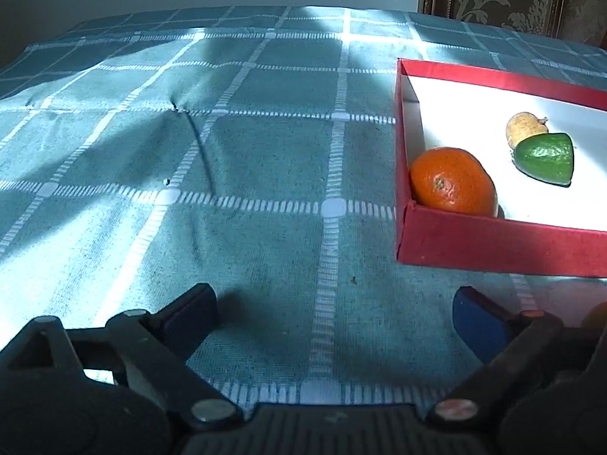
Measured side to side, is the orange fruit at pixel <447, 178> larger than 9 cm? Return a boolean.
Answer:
False
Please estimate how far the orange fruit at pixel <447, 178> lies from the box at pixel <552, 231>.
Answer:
5.1 cm
